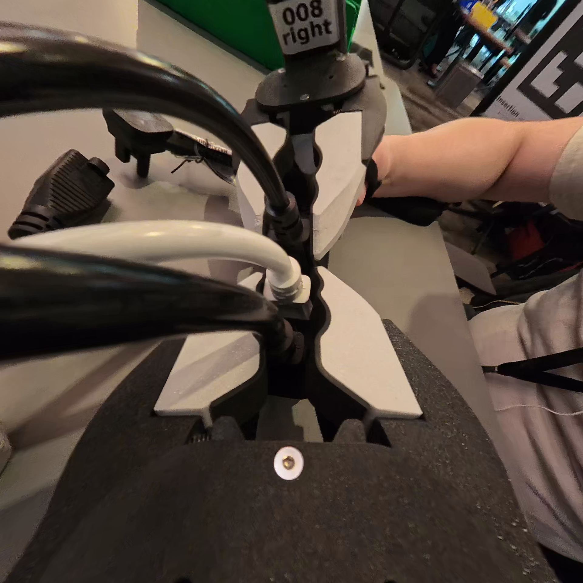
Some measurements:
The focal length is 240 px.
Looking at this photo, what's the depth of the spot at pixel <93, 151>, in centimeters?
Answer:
Roughly 19 centimeters.
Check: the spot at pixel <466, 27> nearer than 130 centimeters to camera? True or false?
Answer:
false
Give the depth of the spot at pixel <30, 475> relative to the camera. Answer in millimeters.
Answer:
104 millimeters, roughly.
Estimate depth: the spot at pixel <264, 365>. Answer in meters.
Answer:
About 0.08 meters from the camera.
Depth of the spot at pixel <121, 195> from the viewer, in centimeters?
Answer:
18 centimeters from the camera.
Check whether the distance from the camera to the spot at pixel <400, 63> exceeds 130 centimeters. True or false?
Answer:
true
